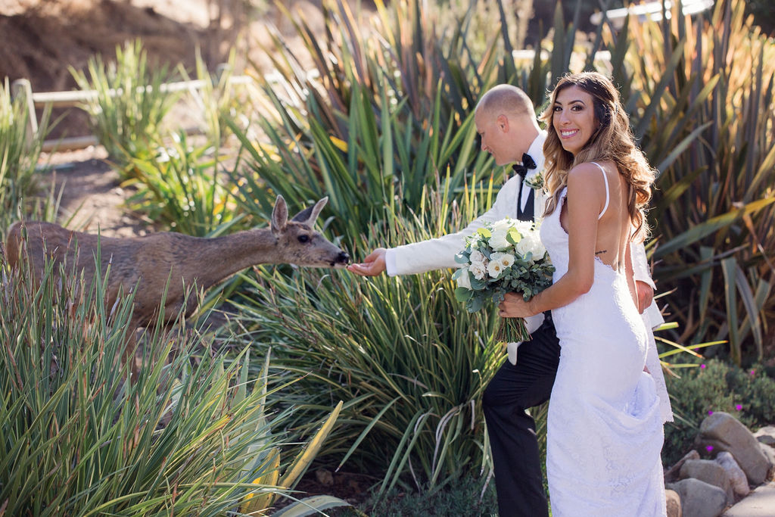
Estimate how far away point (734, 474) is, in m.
4.730
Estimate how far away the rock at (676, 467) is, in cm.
485.5
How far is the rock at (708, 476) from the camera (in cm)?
462.1
